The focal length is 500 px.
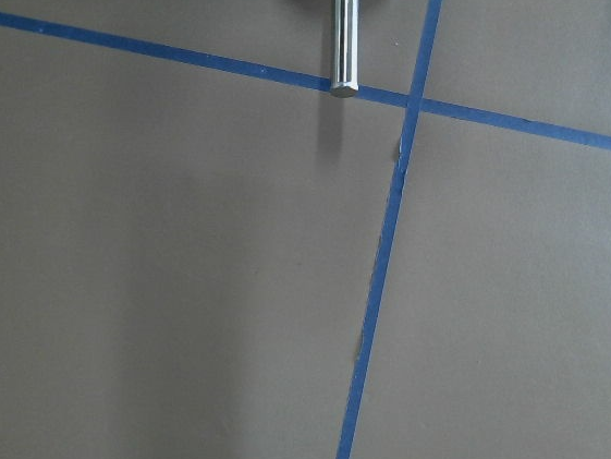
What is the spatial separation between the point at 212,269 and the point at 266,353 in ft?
0.25

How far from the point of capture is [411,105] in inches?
15.28

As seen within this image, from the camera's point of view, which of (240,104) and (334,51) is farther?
(240,104)

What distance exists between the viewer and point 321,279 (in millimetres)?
387

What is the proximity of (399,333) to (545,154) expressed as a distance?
18.0 centimetres

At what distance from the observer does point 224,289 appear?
0.39 m

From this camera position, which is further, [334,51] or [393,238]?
[393,238]

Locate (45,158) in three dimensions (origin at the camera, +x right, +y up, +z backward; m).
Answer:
(-0.196, 0.053, -0.383)

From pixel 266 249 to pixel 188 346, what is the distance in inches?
3.73

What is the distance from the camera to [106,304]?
0.38 metres

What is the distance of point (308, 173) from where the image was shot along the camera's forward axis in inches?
15.23

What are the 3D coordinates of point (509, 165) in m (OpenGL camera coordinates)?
(0.158, 0.050, -0.390)

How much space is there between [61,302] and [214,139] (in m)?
0.17

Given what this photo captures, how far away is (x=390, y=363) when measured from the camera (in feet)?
1.27

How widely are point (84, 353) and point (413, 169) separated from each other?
288 millimetres

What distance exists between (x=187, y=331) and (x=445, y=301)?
20.0 centimetres

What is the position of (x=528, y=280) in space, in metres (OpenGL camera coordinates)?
(0.174, -0.040, -0.390)

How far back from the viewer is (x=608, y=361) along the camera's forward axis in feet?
1.28

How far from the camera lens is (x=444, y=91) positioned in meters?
0.39

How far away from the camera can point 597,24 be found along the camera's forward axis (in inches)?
15.43
